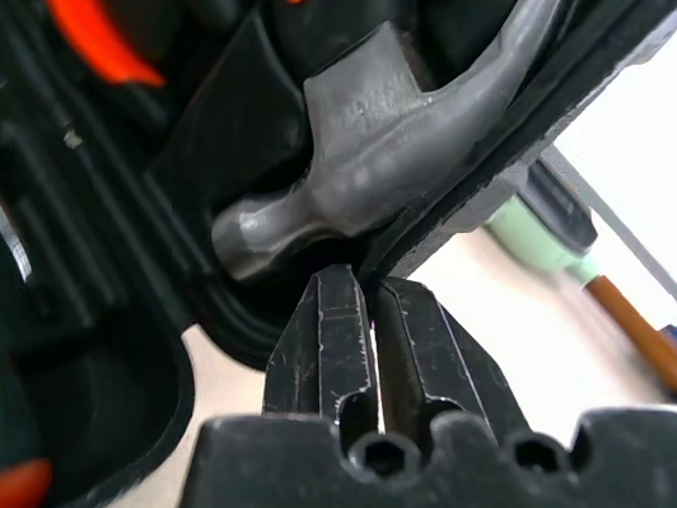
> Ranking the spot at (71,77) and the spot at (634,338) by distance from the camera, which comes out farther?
the spot at (634,338)
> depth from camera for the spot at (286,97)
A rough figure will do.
The spot at (286,97) sits about 127 mm away.
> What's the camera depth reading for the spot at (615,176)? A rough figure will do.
I'd estimate 742 mm.
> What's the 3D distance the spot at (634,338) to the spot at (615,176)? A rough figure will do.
They're about 363 mm apart.
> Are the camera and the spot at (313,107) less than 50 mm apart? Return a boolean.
False
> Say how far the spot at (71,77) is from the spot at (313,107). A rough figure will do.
About 83 mm.
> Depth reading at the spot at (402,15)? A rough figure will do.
Somewhere near 113 mm.
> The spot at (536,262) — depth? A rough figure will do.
The camera is 433 mm from the spot at (536,262).
